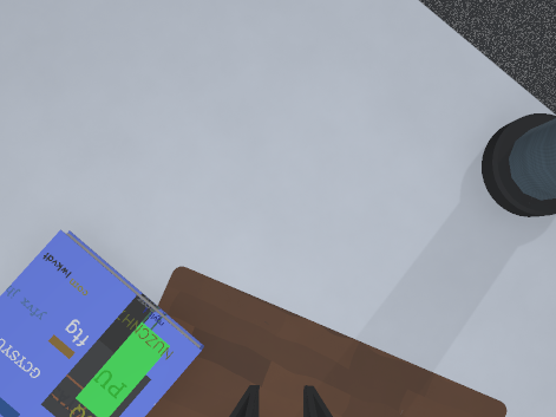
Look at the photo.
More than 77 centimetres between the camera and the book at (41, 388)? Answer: No
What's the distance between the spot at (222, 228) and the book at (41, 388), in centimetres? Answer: 19
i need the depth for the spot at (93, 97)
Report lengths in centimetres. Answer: 37
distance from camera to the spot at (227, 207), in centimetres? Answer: 37
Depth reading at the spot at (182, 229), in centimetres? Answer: 37
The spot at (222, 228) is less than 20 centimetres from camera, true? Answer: No
